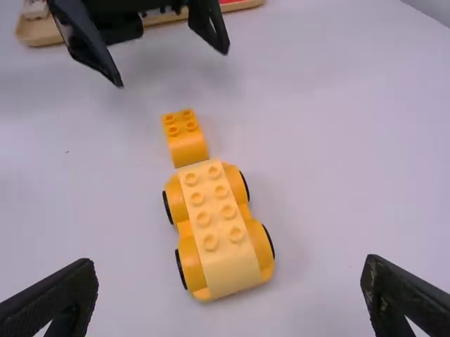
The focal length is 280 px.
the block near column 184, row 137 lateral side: Left
